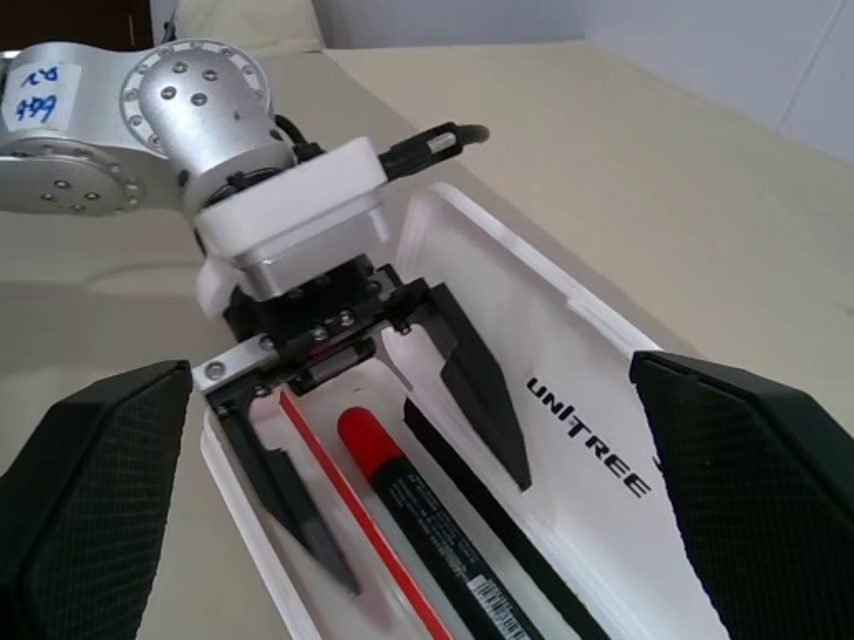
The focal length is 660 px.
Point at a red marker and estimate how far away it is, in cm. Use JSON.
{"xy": [503, 632], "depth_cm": 23.1}
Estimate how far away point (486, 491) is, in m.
0.283
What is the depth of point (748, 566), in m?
0.074
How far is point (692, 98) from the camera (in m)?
0.741
